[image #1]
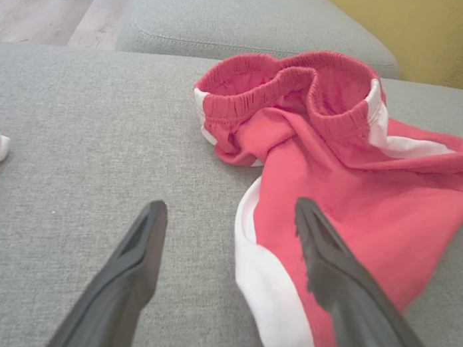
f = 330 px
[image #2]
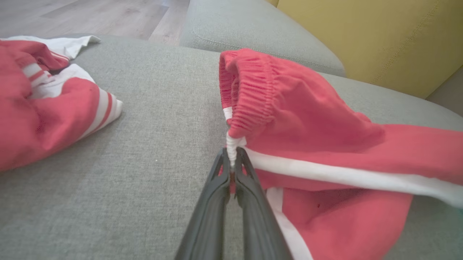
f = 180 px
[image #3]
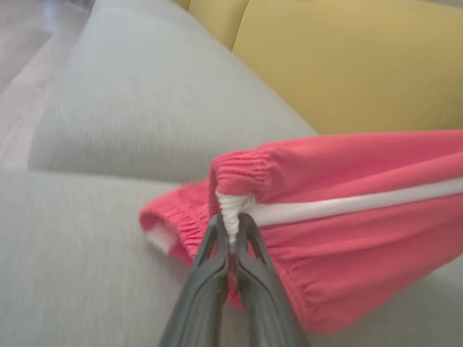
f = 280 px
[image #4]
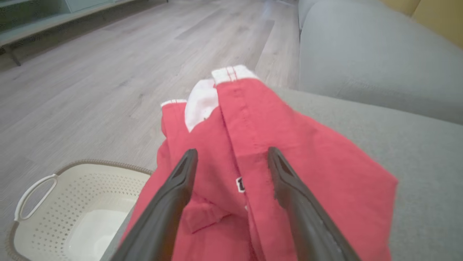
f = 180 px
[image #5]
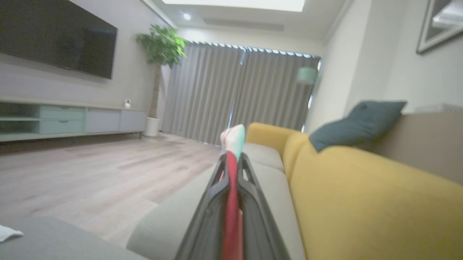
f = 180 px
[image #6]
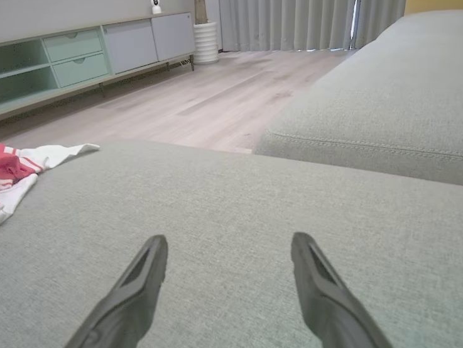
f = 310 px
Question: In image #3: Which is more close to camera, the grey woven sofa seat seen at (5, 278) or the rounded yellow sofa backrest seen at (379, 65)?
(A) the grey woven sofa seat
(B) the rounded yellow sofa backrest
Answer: (A) the grey woven sofa seat

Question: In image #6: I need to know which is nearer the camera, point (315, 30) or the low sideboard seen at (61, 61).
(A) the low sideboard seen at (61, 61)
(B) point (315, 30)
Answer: (A) the low sideboard seen at (61, 61)

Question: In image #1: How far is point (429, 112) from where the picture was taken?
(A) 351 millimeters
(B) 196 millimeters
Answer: (A) 351 millimeters

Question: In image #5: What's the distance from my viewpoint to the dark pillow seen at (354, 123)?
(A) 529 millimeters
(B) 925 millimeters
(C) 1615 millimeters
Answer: (B) 925 millimeters

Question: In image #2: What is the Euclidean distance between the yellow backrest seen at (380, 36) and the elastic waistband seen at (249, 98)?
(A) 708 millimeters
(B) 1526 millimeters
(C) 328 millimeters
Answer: (A) 708 millimeters

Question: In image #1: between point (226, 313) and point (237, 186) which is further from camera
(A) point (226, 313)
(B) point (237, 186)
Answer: (B) point (237, 186)

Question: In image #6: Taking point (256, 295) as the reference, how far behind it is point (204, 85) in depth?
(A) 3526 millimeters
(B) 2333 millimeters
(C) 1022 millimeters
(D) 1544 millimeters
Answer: (B) 2333 millimeters

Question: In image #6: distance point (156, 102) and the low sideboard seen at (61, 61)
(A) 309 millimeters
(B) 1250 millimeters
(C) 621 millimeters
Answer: (C) 621 millimeters

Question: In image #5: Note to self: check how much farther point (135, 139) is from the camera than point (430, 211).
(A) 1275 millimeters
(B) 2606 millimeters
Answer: (B) 2606 millimeters

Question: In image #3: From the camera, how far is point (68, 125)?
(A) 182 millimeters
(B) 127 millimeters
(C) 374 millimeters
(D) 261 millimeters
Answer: (C) 374 millimeters

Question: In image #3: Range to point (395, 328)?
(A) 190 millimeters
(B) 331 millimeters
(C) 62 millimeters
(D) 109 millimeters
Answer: (A) 190 millimeters

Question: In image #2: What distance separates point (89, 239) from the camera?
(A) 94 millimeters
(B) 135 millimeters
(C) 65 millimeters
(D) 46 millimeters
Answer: (A) 94 millimeters

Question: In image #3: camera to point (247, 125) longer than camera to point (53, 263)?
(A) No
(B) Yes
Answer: (B) Yes

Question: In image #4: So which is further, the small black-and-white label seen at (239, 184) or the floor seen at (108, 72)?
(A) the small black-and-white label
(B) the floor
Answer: (B) the floor

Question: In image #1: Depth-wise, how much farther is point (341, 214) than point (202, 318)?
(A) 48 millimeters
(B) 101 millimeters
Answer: (A) 48 millimeters

